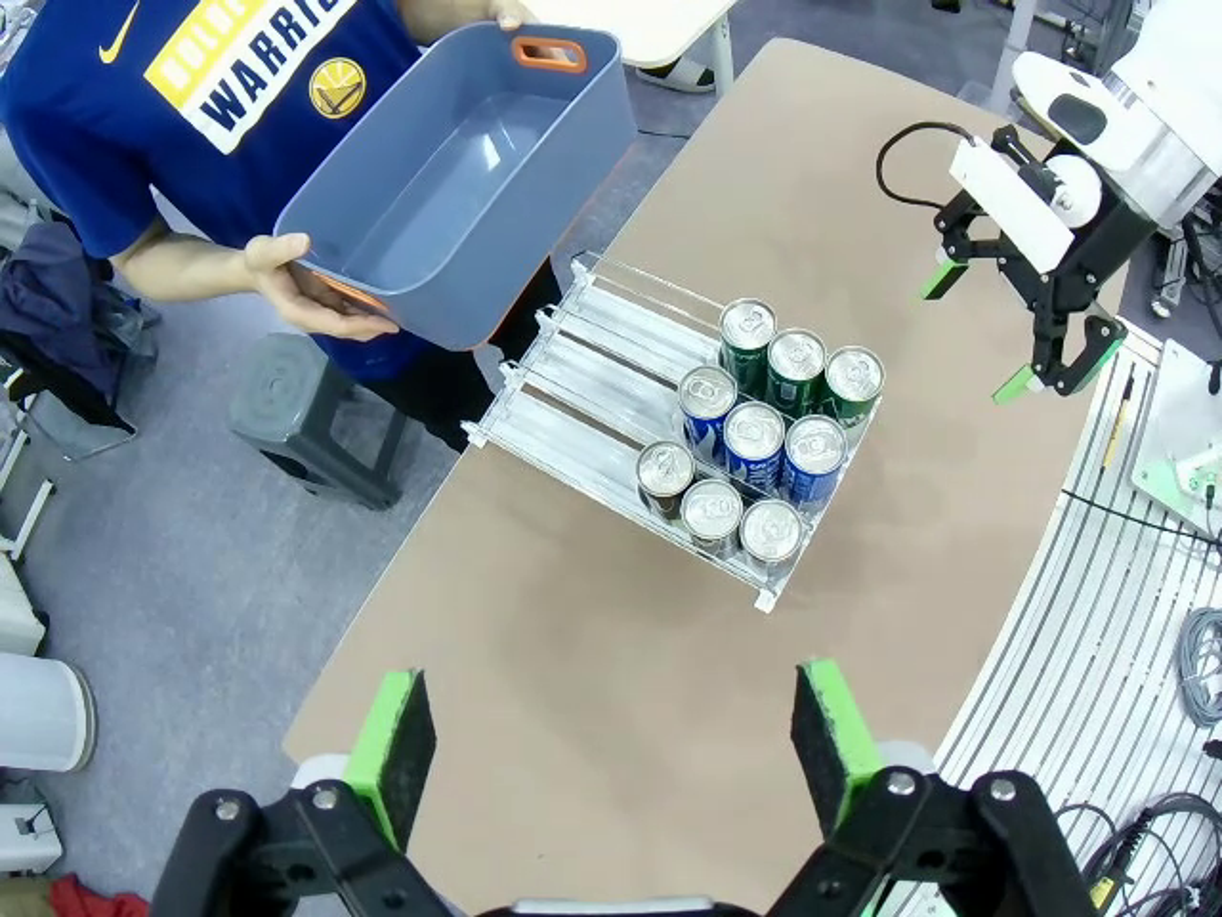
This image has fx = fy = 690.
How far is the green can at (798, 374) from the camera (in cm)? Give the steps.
Actual size: about 4.5 cm
Edges: (769, 373), (820, 375)
Size in the image = sqrt((820 - 769)^2 + (375 - 373)^2) = 51 px
Depth = focal length * actual size / size in the image = 690 * 4.5 / 51 = 60.9 cm
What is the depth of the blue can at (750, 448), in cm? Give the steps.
Actual size: about 4.6 cm
Edges: (726, 448), (781, 448)
Size in the image = 781 - 726 = 55 px
Depth = focal length * actual size / size in the image = 690 * 4.6 / 55 = 57.7 cm
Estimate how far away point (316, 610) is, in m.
1.707
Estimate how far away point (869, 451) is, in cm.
68.0
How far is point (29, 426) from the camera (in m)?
2.200
